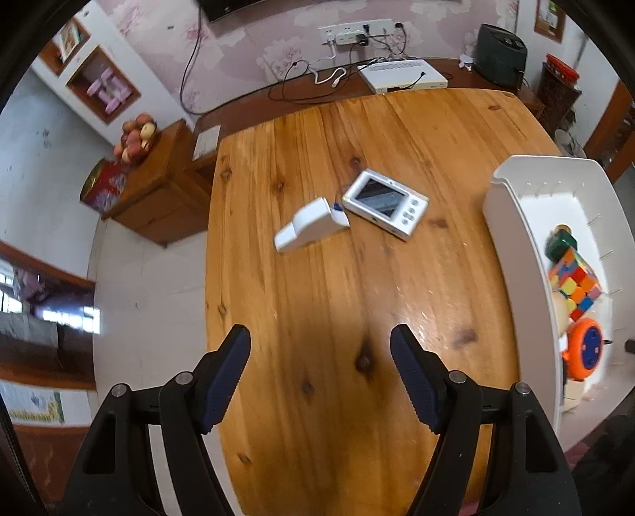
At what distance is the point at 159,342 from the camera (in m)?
1.077

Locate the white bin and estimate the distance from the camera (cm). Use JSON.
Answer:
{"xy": [512, 254], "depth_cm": 19.6}

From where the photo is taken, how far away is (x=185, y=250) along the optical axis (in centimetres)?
120.5

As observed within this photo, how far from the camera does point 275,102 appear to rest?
872 mm

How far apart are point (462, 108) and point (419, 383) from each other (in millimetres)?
459

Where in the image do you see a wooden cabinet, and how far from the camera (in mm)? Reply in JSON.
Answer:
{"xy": [158, 190], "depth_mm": 807}

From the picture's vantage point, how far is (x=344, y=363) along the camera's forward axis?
245 millimetres

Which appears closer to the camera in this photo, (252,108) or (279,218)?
(279,218)

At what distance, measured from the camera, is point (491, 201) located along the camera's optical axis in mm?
220

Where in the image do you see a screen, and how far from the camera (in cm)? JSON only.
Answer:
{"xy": [386, 203], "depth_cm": 26.3}

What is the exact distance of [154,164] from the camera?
779 millimetres

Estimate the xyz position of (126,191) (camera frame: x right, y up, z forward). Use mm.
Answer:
(-829, 318, 779)

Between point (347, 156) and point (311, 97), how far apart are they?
2.387 feet

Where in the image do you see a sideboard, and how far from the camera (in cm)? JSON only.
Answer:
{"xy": [304, 103], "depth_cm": 82.2}

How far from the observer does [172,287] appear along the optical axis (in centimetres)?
115.7

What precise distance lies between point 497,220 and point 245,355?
0.275 meters

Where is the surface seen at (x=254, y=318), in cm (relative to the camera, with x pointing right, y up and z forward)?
(-7.7, -6.4, 28.4)

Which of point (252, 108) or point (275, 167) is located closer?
point (275, 167)

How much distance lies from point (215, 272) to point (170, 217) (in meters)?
0.926

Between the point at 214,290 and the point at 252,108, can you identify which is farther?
the point at 252,108

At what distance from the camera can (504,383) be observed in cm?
19.1

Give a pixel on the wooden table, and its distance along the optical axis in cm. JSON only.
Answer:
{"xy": [337, 301], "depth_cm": 26.8}
